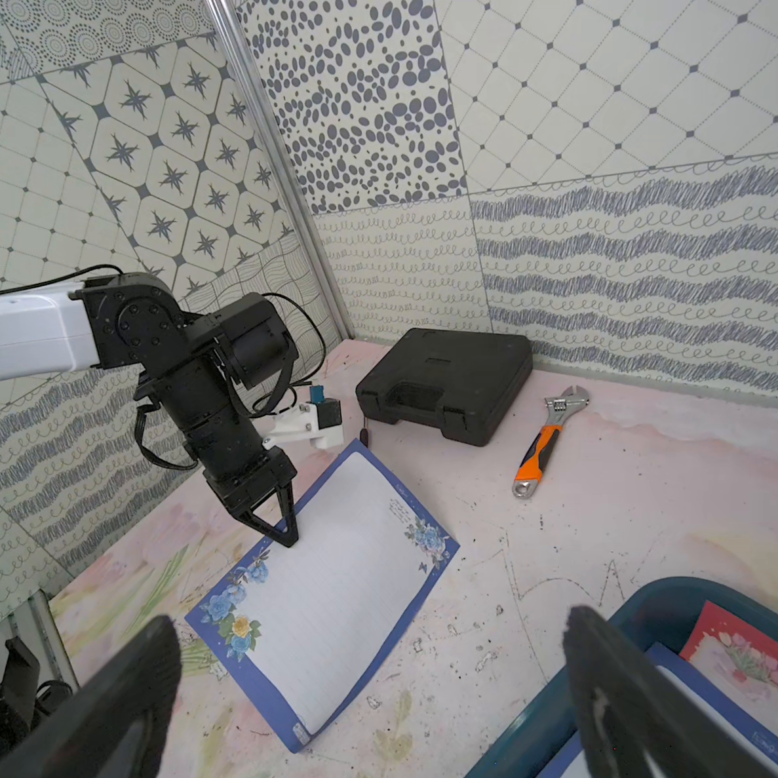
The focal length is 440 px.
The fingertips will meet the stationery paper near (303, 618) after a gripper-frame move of 64 mm left, 301 mm down and 232 mm forward.
